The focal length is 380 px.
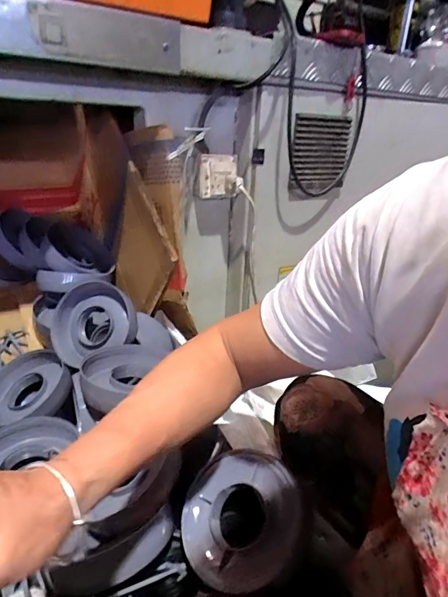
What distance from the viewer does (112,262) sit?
923 millimetres

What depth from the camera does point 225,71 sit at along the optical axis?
2.148 ft

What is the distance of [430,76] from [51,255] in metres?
0.933

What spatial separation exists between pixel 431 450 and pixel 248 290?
0.683 meters

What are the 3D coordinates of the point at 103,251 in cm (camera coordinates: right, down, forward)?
(-28.7, -11.1, 91.0)

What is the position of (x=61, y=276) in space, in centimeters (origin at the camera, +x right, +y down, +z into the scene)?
(-33.2, -4.4, 78.6)

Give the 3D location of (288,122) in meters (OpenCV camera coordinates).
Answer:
(0.131, -0.358, 0.778)

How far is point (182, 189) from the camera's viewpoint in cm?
79.8

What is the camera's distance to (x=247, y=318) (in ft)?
1.218

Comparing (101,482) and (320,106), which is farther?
(320,106)

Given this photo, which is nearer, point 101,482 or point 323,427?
point 101,482

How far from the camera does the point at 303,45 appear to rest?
0.708 m

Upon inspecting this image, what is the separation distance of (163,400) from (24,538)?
134 mm

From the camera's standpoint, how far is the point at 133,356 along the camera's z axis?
25.46 inches

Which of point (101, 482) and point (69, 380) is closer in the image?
point (101, 482)

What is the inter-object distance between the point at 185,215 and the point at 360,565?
69.1 centimetres

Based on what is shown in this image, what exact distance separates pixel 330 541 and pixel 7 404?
1.822ft

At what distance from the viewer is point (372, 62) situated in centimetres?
80.9

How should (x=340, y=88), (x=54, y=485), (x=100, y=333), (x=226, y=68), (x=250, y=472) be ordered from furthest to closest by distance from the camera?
(x=340, y=88)
(x=100, y=333)
(x=226, y=68)
(x=250, y=472)
(x=54, y=485)

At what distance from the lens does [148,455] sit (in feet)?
0.976

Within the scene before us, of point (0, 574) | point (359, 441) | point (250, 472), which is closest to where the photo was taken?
point (0, 574)

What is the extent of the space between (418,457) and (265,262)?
2.113 feet

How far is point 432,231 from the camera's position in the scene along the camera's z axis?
221mm
